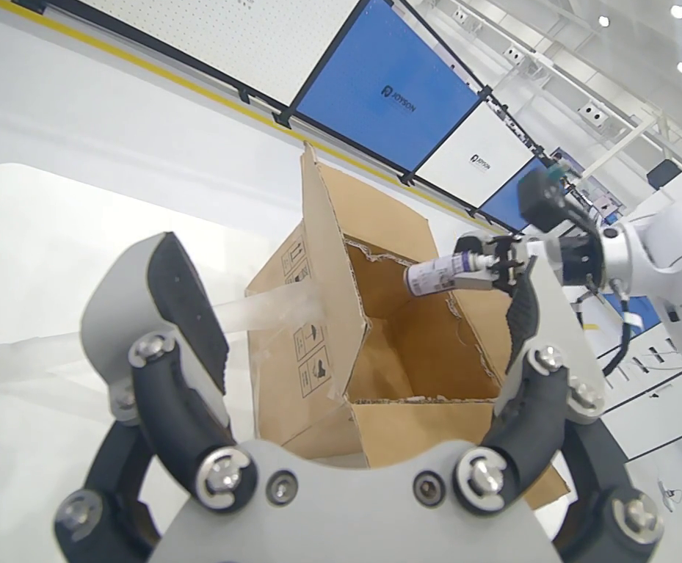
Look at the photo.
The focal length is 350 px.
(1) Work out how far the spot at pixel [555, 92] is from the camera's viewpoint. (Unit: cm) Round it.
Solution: 556 centimeters
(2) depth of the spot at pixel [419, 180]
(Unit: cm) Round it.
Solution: 339 centimeters
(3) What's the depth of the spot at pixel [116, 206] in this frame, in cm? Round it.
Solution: 48 centimeters
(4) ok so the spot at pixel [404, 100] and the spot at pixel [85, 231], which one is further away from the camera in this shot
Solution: The spot at pixel [404, 100]
